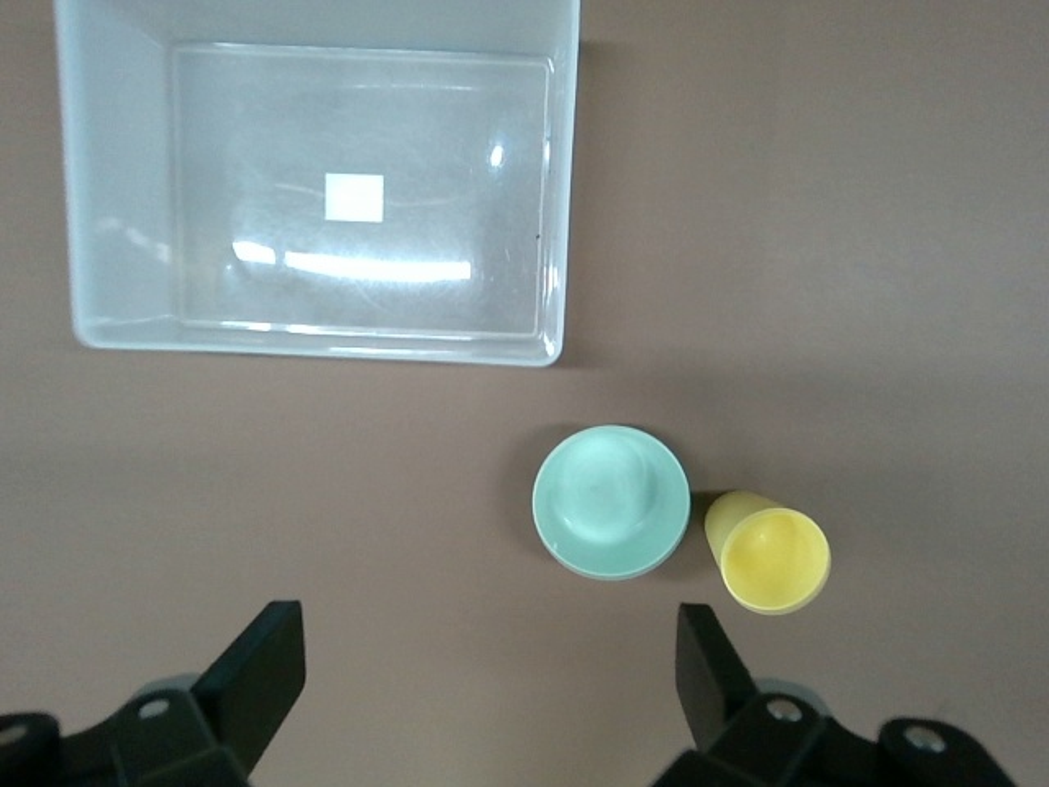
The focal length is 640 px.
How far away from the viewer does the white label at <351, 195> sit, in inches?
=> Roughly 19.7 inches.
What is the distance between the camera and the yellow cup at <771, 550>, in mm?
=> 485 millimetres.
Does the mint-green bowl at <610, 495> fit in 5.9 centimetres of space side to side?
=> Nope.
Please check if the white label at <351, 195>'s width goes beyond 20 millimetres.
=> Yep.
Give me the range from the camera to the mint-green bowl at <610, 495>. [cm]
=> 52.8 centimetres or so.
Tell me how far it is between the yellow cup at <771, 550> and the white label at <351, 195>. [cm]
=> Estimated: 42.8 centimetres.
